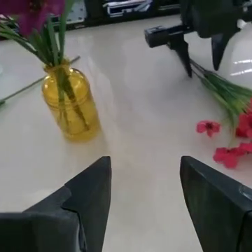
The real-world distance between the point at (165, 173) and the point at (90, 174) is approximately 24.0 centimeters.
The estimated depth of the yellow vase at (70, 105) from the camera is 30.3 centimeters.
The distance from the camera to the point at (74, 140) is 35.2 centimeters.
